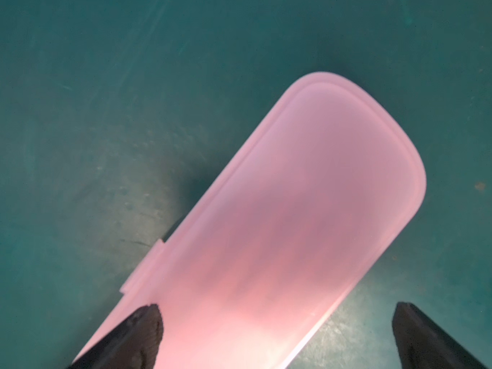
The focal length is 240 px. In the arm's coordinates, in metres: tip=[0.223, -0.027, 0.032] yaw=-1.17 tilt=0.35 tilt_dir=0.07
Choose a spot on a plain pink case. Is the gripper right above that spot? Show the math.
Plain pink case: at (315, 196)
Where the gripper would land: (274, 284)
Error right in the image ≈ 0.018 m
Error up in the image ≈ 0.038 m
Image right, in the arm's axes = (cos(yaw), sin(yaw)) = (cos(-1.17), sin(-1.17)) = (0.390, -0.921)
Image up, in the arm's axes = (-sin(yaw), cos(yaw)) = (0.921, 0.390)
Move = error right * image right + error up * image up = 0.018 * (0.390, -0.921) + 0.038 * (0.921, 0.390) = (0.042, -0.002) m
New position = tip + move = (0.223, -0.027) + (0.042, -0.002) = (0.265, -0.029) m
Distance to move = sqrt(0.042^2 + (-0.002)^2) = 0.042 m
Lined up (within 0.02 m)? 0.042 >= 0.02, so no
